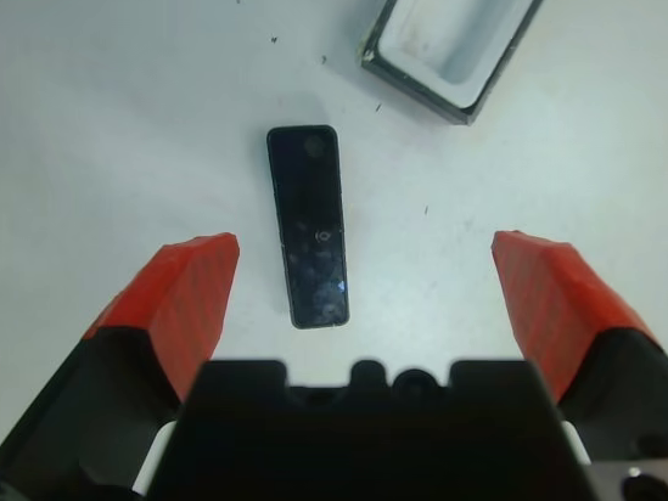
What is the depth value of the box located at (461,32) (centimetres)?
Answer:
It's 14.9 cm away.
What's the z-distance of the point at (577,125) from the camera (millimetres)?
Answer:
It's 161 mm away.
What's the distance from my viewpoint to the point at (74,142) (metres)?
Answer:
Its depth is about 0.160 m.
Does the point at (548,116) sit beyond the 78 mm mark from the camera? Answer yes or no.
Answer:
Yes.
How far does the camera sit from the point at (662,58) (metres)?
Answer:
Roughly 0.153 m.
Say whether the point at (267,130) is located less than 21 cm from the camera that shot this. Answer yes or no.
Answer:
Yes.
